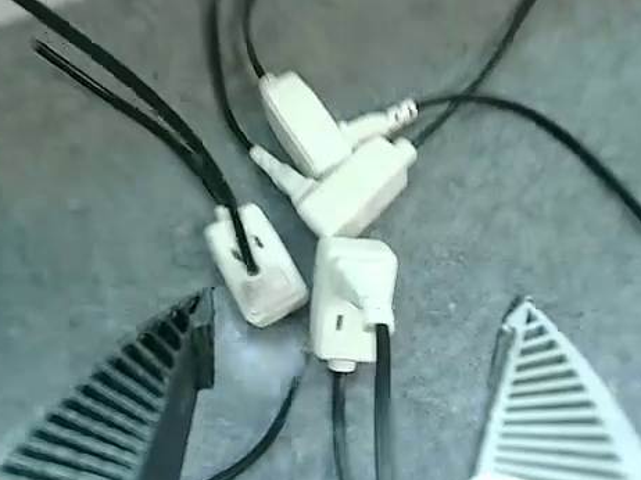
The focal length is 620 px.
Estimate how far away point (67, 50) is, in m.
0.338
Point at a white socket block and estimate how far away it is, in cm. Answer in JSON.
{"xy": [307, 131], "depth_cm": 27.2}
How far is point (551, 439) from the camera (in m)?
0.084
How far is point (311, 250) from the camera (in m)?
0.287
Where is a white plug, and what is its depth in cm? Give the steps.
Pixel: (267, 296)
Endpoints: (222, 277), (284, 245)
Size in pixels = √((284 − 222)² + (277 − 245)²) = 70 px
True size ≈ 3.1 cm
Distance from the camera = focal length × true size / size in pixels = 620 × 3.1 / 70 = 27.5 cm
